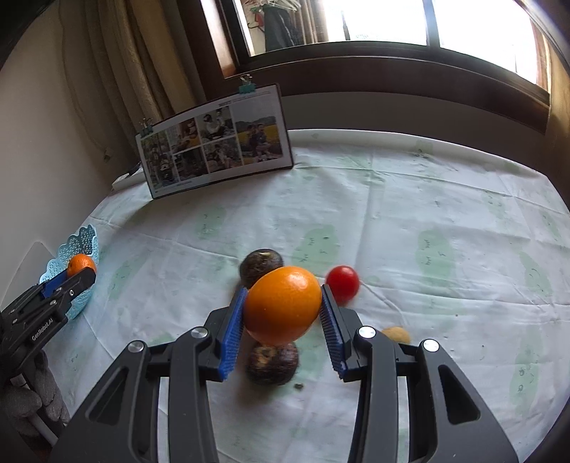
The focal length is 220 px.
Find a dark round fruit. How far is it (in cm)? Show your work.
Position in the image: (260, 263)
Edges: (240, 277), (277, 252)
Size in the image = sqrt((277 - 240)^2 + (277 - 252)^2) = 45 px
Real size ≈ 4.1 cm
Distance from the camera = focal length * real size / size in the image = 220 * 4.1 / 45 = 20.0 cm
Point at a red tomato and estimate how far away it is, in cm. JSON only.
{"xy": [343, 280], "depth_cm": 16.2}
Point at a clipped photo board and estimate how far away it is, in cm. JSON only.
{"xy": [236, 135], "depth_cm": 32.8}
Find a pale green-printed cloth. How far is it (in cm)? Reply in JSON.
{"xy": [456, 238], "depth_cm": 18.1}
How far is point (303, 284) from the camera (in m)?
0.10
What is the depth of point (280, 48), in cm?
60.8
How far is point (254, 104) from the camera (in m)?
0.30
